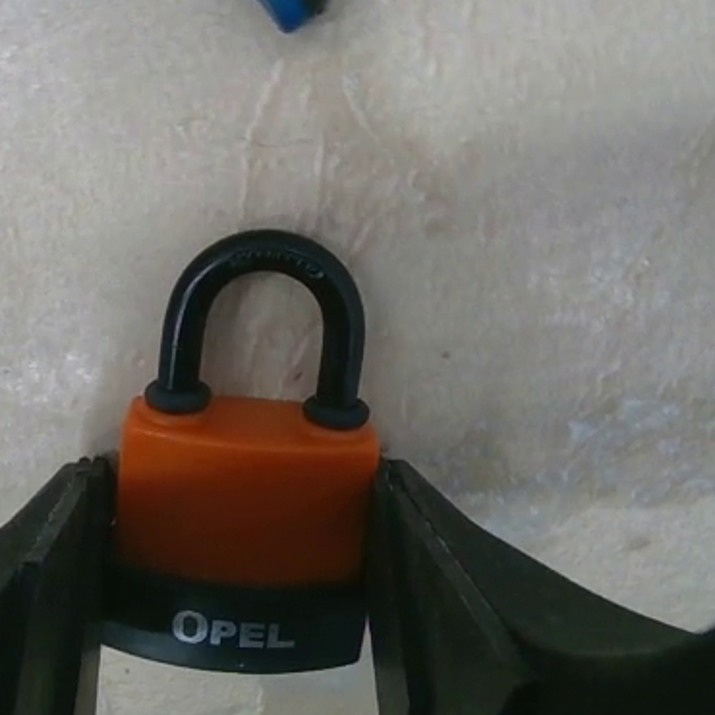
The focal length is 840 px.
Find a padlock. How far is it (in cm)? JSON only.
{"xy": [246, 470], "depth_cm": 13.1}
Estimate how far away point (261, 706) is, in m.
0.173
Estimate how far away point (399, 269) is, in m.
0.139
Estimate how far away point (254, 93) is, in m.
0.130
